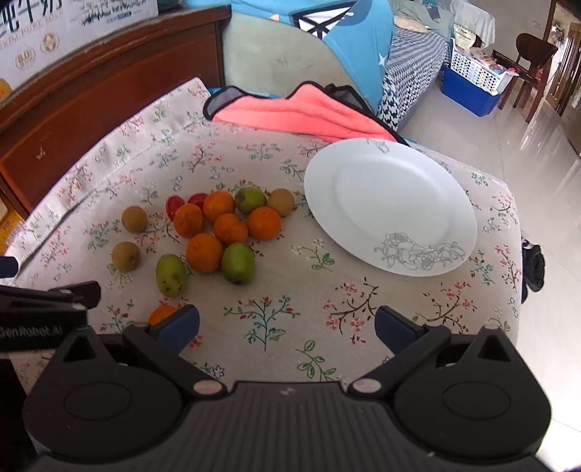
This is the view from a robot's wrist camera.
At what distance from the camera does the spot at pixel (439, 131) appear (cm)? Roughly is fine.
103 cm
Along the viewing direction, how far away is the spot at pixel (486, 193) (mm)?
310 mm
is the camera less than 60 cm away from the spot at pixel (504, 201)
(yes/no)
yes
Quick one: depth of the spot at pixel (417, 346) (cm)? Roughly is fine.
7 cm
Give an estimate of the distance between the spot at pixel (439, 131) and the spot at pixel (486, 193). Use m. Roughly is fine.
0.94 m
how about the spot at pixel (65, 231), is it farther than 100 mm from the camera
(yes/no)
yes
